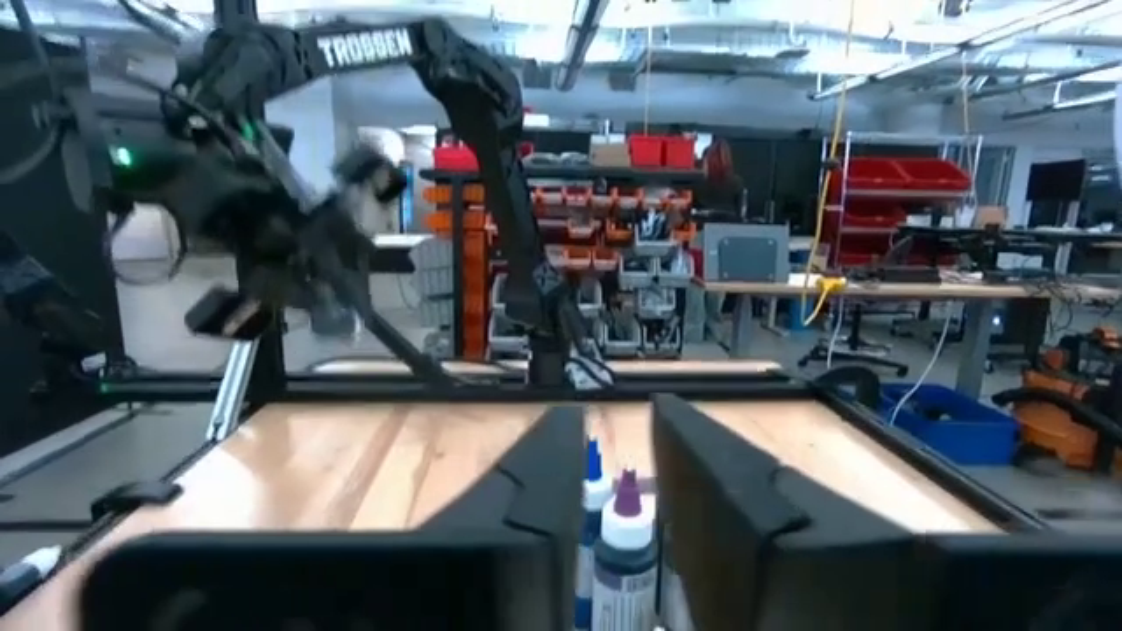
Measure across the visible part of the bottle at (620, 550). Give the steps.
Actual size ≈ 3.2 cm
Endpoints: (595, 550), (656, 550)
Apparent size = 656 − 595 = 61 px
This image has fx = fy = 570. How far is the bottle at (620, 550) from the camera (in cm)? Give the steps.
Distance = focal length × actual size / apparent size = 570 × 3.2 / 61 = 29.9 cm
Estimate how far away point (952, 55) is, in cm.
429.5
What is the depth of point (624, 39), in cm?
450.5
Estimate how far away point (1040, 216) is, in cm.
374.5
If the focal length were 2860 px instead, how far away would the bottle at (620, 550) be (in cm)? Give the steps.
Distance = focal length × actual size / apparent size = 2860 × 3.2 / 61 = 150.0 cm
